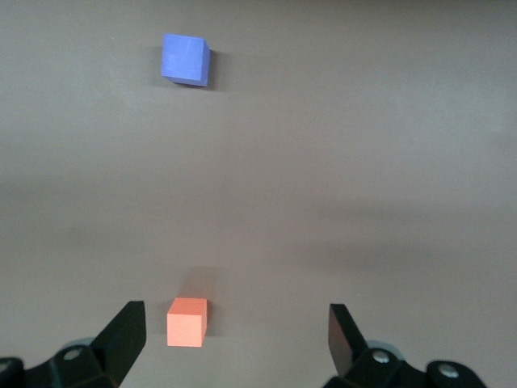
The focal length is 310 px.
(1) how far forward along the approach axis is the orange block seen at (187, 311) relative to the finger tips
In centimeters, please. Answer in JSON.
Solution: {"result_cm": 37.6}
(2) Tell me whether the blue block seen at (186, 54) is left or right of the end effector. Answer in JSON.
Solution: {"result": "left"}
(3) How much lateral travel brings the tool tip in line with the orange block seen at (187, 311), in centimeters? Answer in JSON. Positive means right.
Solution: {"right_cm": -11.6}
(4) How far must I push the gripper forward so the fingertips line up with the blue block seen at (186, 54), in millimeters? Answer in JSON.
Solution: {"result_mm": 324}
